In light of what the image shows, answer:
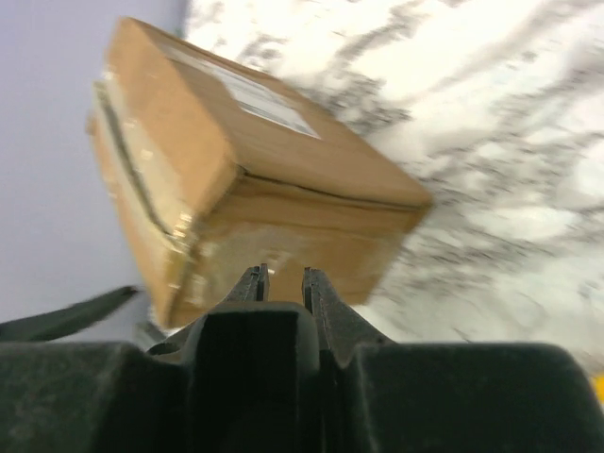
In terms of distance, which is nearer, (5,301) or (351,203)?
(351,203)

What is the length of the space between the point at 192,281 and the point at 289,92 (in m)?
0.268

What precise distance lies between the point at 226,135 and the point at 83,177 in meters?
0.634

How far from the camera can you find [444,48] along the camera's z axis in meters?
0.330

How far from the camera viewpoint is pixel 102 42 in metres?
0.694

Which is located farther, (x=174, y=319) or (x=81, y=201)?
(x=81, y=201)

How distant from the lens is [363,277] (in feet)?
1.118

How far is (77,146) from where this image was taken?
0.690m

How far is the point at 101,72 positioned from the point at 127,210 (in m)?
0.576

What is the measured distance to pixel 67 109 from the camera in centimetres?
67.2

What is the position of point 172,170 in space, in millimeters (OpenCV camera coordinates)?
(-81, -36, 225)

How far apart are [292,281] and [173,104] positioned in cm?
14.9

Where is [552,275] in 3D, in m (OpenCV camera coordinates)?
(0.175, 0.032, 0.259)

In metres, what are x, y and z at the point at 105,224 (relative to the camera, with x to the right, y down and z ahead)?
(-0.403, -0.010, 0.741)

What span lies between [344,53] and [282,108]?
14.7 centimetres

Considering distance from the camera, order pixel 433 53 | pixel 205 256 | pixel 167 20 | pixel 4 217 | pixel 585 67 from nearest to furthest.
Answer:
pixel 205 256 < pixel 585 67 < pixel 433 53 < pixel 4 217 < pixel 167 20

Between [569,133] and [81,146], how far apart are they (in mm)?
755

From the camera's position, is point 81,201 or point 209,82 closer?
point 209,82

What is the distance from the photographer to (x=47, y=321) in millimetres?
230

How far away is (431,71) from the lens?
1.108ft

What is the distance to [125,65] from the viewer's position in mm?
319

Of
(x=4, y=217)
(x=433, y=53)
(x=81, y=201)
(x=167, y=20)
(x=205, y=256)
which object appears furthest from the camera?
(x=167, y=20)

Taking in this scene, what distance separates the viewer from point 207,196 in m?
0.199
